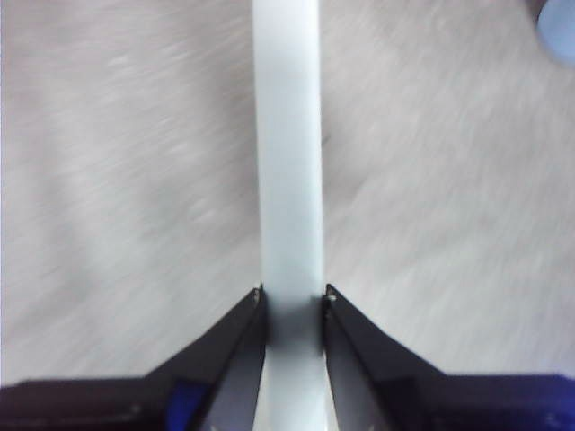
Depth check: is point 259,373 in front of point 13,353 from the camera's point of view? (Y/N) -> Y.
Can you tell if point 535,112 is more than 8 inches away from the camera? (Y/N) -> Y.
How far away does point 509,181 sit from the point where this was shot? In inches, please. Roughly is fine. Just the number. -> 11
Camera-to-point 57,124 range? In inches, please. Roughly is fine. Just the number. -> 12
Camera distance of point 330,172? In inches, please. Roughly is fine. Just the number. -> 11
